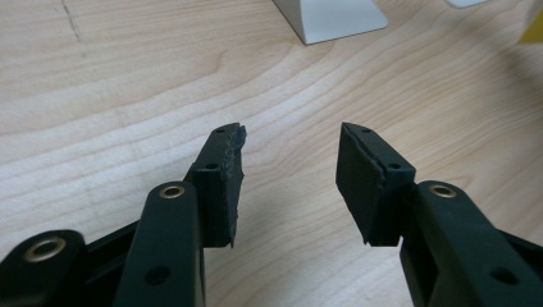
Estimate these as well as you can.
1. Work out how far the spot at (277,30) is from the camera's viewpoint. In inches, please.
approximately 7.2 inches
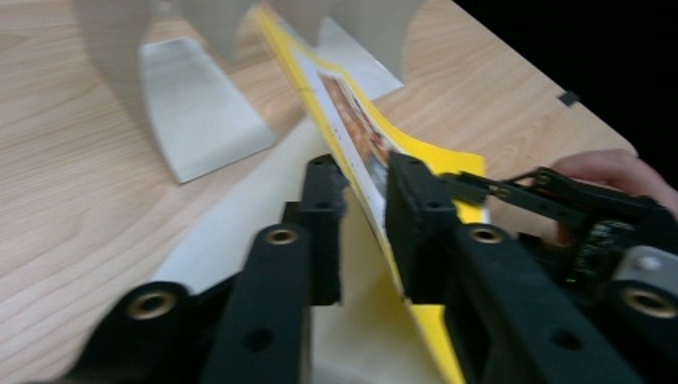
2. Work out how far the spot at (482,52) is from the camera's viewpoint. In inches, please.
approximately 19.1 inches
